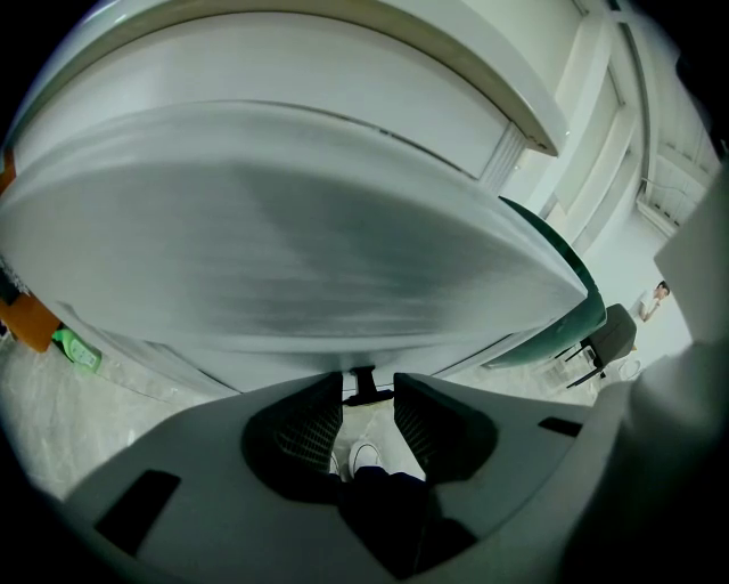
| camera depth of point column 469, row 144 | 6 in |
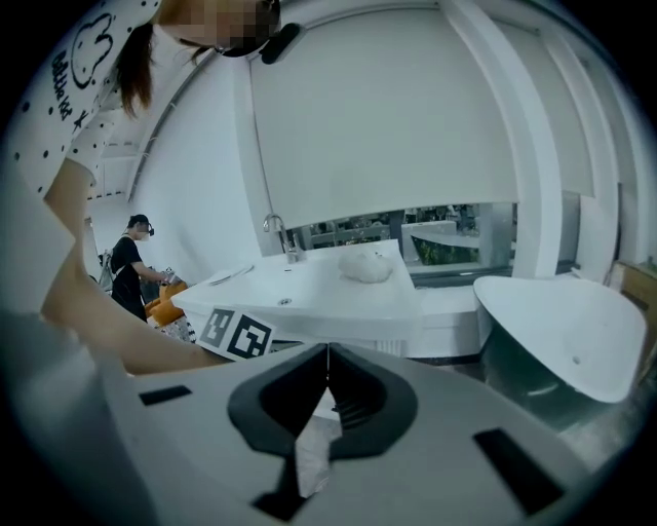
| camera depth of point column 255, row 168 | 34 in |
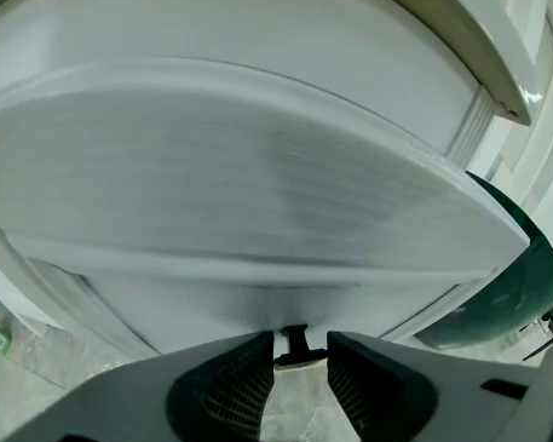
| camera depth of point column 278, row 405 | 15 in |
